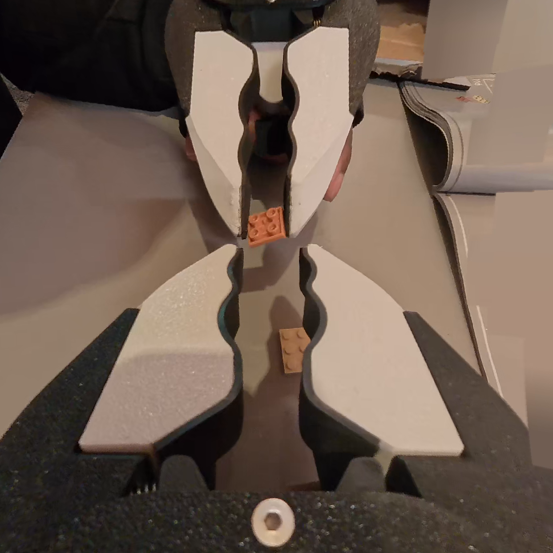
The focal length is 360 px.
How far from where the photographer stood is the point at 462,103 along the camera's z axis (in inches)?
11.83

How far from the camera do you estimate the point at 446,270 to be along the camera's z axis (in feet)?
0.731

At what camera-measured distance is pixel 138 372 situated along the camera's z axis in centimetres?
7.6

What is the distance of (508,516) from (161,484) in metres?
0.054

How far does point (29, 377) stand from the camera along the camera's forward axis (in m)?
0.177

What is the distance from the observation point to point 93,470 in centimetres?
5.9

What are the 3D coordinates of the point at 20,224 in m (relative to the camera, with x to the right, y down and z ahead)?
(-0.163, -0.033, 0.226)

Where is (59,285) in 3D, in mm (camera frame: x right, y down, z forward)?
(-125, 5, 205)

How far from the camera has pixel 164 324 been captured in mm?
88

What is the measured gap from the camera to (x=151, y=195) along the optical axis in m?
0.244

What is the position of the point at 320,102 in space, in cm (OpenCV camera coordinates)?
(1.8, -7.2, 14.8)

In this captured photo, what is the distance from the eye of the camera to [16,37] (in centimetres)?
26.3

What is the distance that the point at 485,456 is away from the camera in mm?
63

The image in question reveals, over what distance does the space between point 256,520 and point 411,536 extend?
0.070ft
